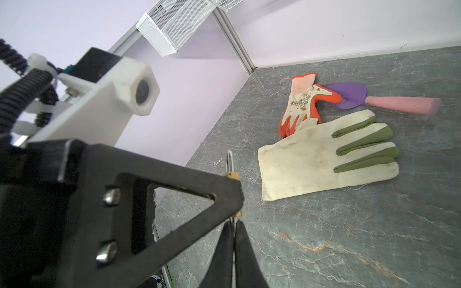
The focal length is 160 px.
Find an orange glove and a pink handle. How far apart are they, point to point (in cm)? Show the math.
Orange glove: pixel (301, 105), depth ≈ 42.6 cm
Pink handle: pixel (399, 105), depth ≈ 28.6 cm
Difference in the image plane ≈ 11.6 cm
Depth difference = 42.6 - 28.6 = 14.0 cm
Straight-line distance = √(difference in the image plane² + depth difference²) = √(11.6² + 14.0²) = 18.2 cm
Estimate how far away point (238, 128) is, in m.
0.57
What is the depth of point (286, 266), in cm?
27.7
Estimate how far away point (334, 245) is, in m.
0.26
